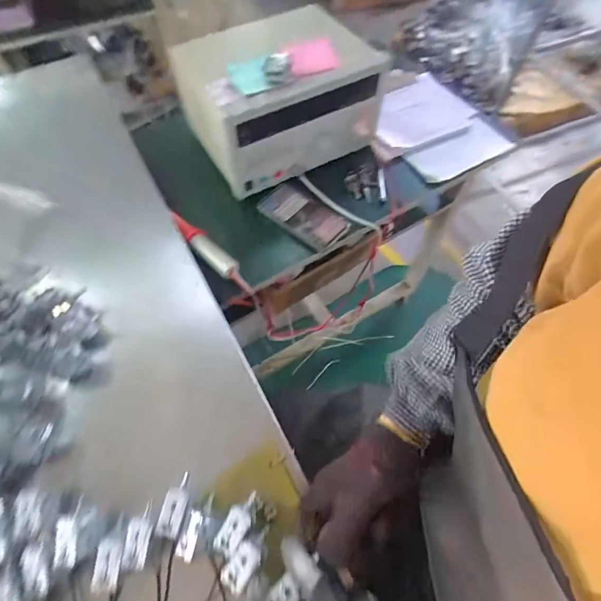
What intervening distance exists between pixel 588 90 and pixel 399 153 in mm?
1799

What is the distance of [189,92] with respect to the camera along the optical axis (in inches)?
29.12

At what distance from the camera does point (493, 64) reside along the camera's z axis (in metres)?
1.81

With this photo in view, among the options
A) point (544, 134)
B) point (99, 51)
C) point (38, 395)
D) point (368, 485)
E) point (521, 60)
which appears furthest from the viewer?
point (521, 60)

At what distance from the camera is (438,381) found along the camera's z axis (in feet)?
1.24

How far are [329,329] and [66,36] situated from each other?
157.0cm

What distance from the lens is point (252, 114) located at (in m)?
0.56

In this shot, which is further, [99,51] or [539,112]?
[539,112]

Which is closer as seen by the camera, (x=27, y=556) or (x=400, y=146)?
(x=27, y=556)

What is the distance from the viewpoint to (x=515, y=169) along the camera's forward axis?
1.82 metres

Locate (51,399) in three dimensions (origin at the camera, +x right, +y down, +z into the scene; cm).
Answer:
(-32.3, 12.7, 47.4)

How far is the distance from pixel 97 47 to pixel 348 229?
169.1cm

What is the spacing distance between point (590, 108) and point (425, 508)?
240.3 centimetres

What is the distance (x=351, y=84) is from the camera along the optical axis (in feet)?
2.03

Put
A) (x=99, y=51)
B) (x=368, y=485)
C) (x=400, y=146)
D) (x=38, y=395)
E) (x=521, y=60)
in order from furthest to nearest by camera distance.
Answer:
(x=521, y=60) → (x=99, y=51) → (x=400, y=146) → (x=38, y=395) → (x=368, y=485)

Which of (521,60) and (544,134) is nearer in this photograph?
(544,134)

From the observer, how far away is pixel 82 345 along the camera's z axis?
488mm

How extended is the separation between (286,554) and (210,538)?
8.5 centimetres

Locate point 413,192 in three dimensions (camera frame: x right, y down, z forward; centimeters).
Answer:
(21.6, -21.0, 71.0)

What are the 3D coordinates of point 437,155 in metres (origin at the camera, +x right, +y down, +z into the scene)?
(0.277, -0.297, 0.752)

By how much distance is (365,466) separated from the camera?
1.203ft

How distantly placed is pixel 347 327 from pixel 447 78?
4.399 feet

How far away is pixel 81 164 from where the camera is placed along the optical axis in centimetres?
129.9
